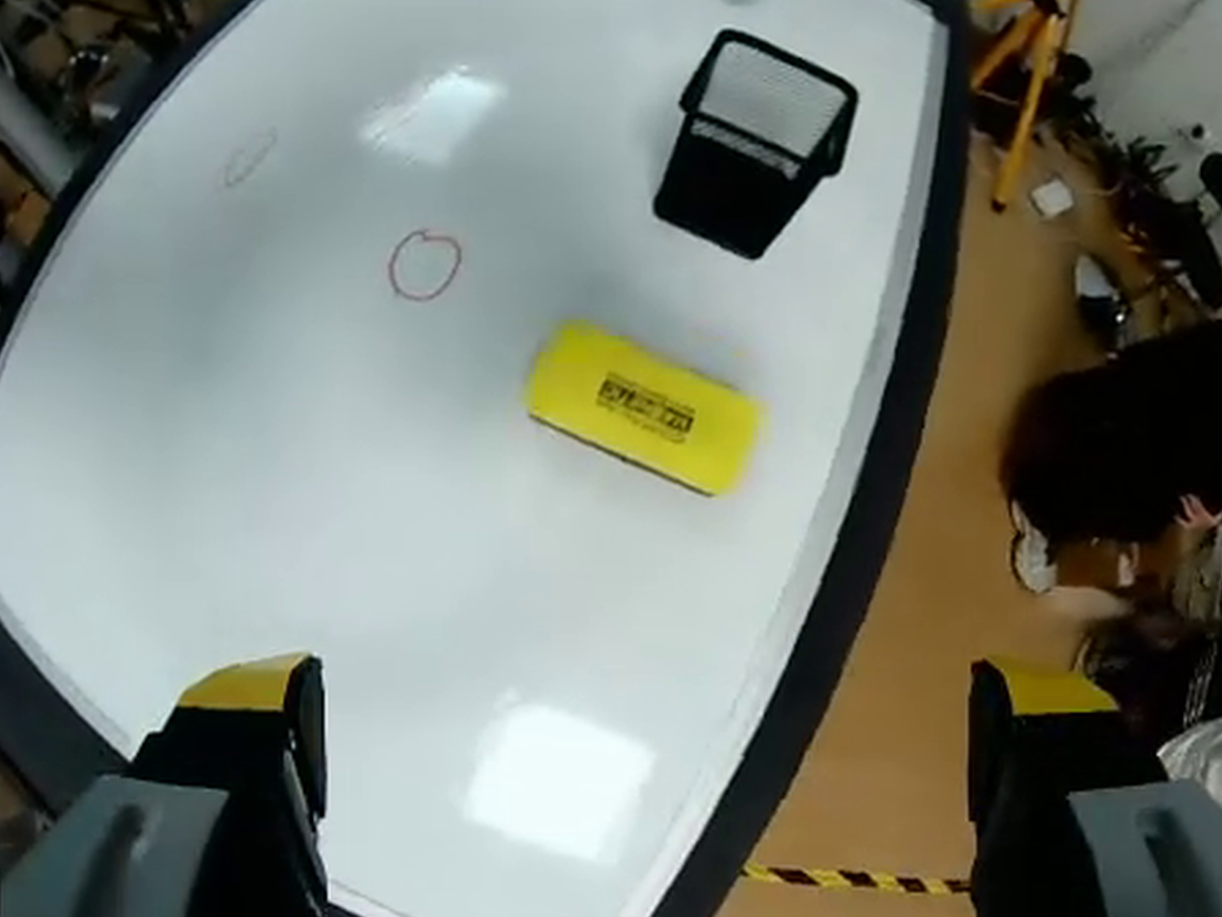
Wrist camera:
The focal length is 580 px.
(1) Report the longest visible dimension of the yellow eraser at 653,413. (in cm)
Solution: It comes to about 10.9 cm.
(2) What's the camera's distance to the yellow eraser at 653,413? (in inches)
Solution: Maybe 10.6 in.
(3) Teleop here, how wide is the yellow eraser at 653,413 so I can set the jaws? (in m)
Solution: Something like 0.048 m.
